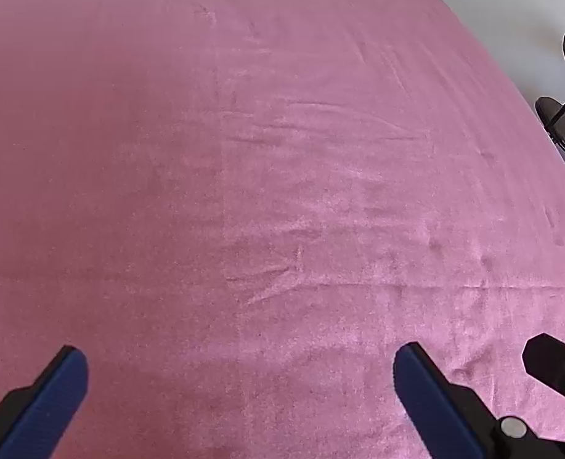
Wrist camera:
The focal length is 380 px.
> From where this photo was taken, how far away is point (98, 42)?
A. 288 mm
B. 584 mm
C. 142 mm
B
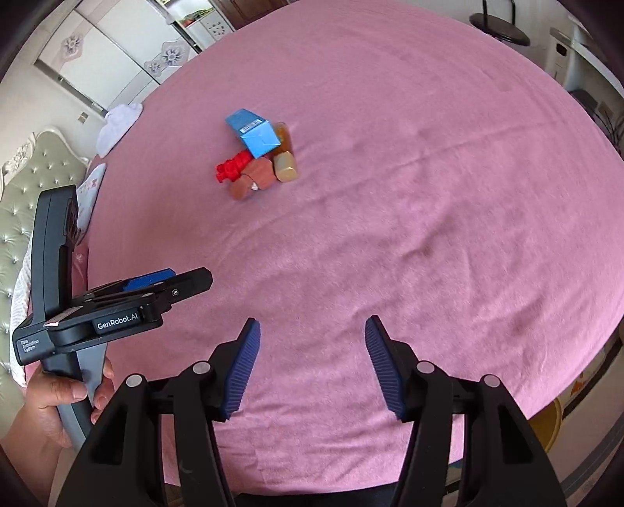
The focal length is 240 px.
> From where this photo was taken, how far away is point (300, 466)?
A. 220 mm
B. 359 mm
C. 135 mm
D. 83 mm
A
